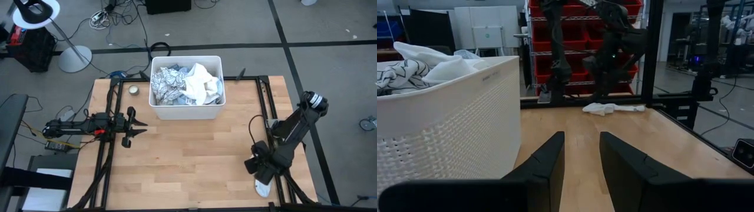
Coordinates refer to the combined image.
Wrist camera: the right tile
the tub seen at (453, 123) along-axis distance ahead of gripper: 40 millimeters
sideways move to the tub seen at (453, 123): left by 100 millimeters
